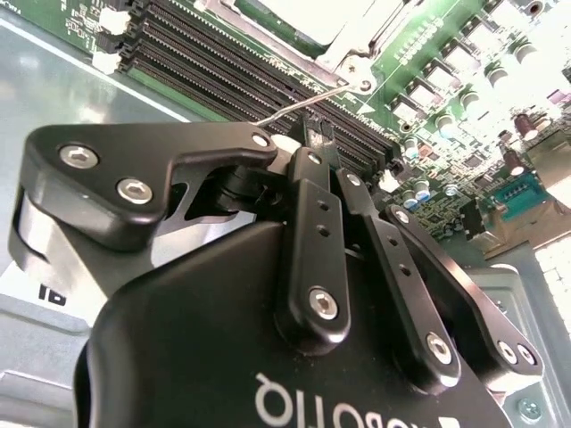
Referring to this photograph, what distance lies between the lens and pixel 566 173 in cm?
15.9

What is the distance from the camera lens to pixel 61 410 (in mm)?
96

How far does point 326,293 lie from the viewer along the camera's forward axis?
0.073 metres

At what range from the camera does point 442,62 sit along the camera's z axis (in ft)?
0.506

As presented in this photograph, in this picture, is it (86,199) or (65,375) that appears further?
(65,375)

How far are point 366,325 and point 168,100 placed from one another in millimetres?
156

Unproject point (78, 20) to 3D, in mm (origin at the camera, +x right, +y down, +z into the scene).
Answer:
(-95, -89, 162)

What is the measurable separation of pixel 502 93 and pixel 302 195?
0.408ft

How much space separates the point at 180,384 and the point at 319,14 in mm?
139

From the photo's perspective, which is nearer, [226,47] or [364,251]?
[364,251]

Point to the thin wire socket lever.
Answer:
(310,102)

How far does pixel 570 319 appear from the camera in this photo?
15.6 cm

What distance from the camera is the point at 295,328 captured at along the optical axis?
0.216 feet

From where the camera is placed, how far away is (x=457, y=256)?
0.222 meters

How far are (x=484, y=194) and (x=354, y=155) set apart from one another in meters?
0.083

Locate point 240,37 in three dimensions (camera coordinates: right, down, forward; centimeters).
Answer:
(-1.9, -7.9, 15.8)

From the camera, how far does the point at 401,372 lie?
7.5 centimetres

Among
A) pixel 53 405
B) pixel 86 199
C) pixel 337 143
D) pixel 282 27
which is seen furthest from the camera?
pixel 337 143
